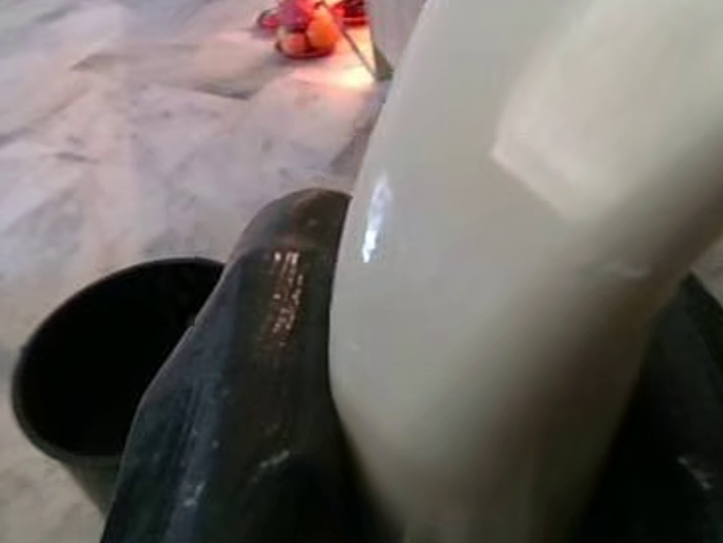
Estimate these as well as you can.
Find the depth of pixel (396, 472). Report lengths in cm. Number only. 6.3
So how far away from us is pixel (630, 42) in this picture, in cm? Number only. 6.9
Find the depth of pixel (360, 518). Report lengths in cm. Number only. 6.6
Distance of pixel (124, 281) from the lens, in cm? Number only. 94.1
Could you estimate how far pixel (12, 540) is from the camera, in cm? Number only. 100.7
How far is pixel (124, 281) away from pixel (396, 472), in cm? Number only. 92.3
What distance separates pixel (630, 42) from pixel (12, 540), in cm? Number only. 110.4
